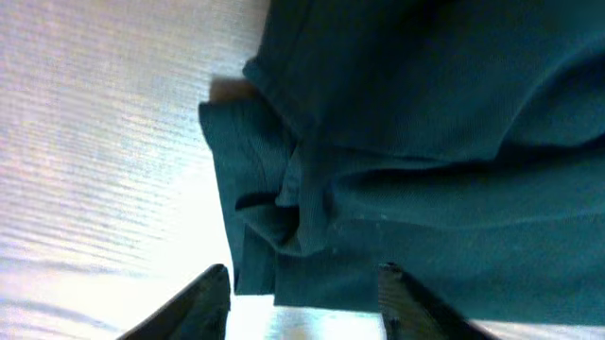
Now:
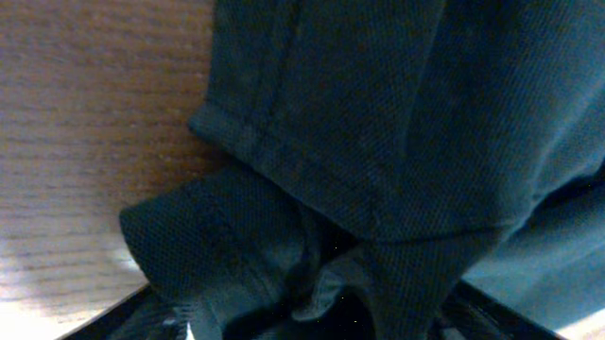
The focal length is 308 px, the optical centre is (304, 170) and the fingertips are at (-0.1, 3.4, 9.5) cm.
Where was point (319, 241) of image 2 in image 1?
[291, 147]
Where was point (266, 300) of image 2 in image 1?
[264, 185]
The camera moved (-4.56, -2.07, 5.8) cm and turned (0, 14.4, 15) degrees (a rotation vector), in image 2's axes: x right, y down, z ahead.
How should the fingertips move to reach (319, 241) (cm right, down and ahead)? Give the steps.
Match in image 1: (291, 147)
Lens distortion: small
Without the rotation = (291, 147) rotated by (0, -14.4, -15) degrees = (206, 161)
Shift in x = 206 - 319 = -113 px
Pixels from centre = 206 - 304 = -98 px
Depth = (focal length × move right - pixels from centre × move ahead) / shift = (308 × (-4.56) - (-98) × 5.8) / (-113) = (-1404.48 - (-568.4)) / (-113) = -836.08 / (-113) = 7.4 cm
Right of the camera = (x - centre x) × depth / focal length = (319 - 304) × 7.4 / 308 = 0.4 cm
Down from the camera = (y - centre y) × depth / focal length = (241 - 170) × 7.4 / 308 = 1.7 cm
From the fingertips = (right, down, depth) - fingertips = (0.4, 1.7, 7.4) - (-0.1, 3.4, 9.5) = (0.5, -1.7, -2.1) cm
Is that point where the fingertips would close? no
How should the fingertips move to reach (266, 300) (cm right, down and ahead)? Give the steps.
Match in image 1: (264, 185)
Lens distortion: small
Without the rotation = (264, 185) rotated by (0, -14.4, -15) degrees = (188, 207)
Shift in y = 207 - 300 = -93 px
Pixels from centre = 207 - 170 = 37 px
Depth = (focal length × move down - pixels from centre × move ahead) / shift = (308 × (-2.07) - 37 × 5.8) / (-93) = (-637.56 - 214.6) / (-93) = -852.16 / (-93) = 9.2 cm
Right of the camera = (x - centre x) × depth / focal length = (266 - 304) × 9.2 / 308 = -1.1 cm
Down from the camera = (y - centre y) × depth / focal length = (300 - 170) × 9.2 / 308 = 3.9 cm
From the fingertips = (right, down, depth) - fingertips = (-1.1, 3.9, 9.2) - (-0.1, 3.4, 9.5) = (-1.0, 0.5, -0.3) cm
Is that point where the fingertips would close? yes
